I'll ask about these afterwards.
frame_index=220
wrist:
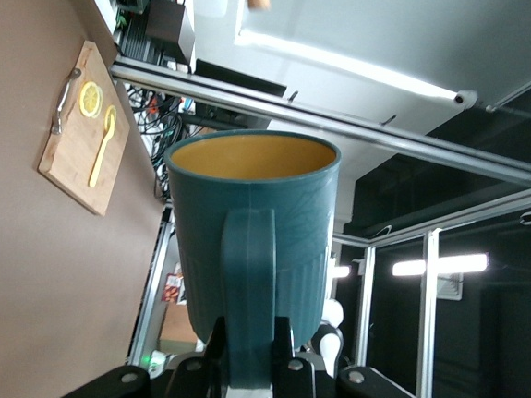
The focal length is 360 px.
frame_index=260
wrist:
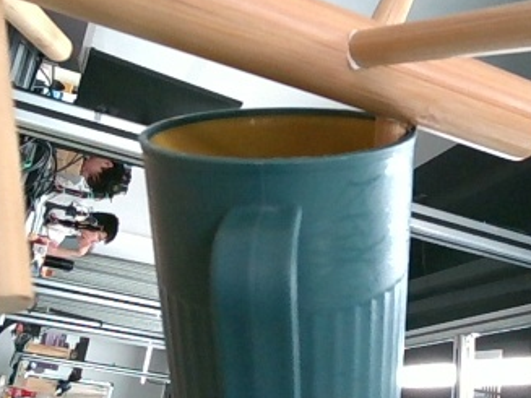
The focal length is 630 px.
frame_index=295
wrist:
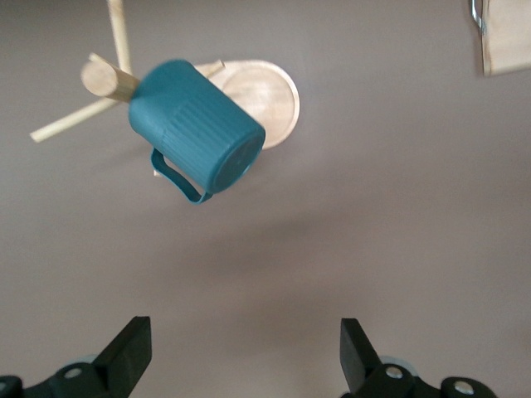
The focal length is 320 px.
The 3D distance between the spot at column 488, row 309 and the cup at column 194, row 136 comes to 659 millimeters.
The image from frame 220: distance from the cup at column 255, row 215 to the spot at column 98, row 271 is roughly 969 millimeters
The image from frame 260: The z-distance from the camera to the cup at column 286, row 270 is 125 millimeters.
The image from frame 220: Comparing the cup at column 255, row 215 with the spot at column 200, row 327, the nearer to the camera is the cup at column 255, row 215.
